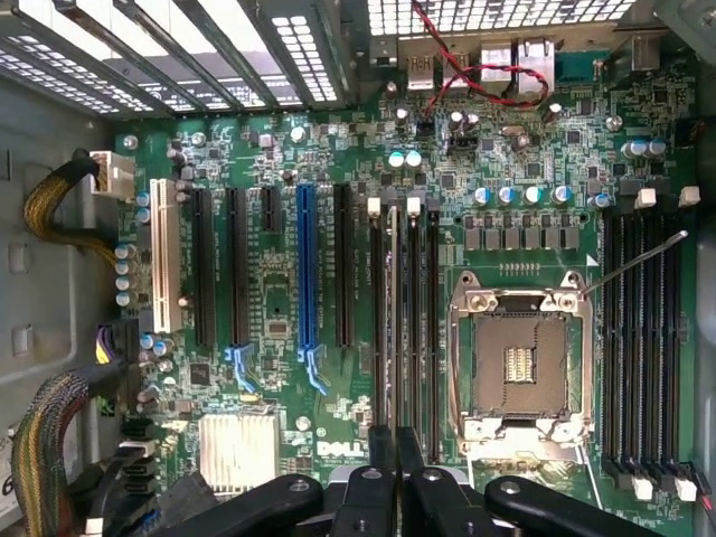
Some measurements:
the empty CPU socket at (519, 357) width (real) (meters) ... 0.049
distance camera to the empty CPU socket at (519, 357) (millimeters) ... 241
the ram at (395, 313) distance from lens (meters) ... 0.244
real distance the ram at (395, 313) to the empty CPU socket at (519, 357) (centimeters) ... 7.2
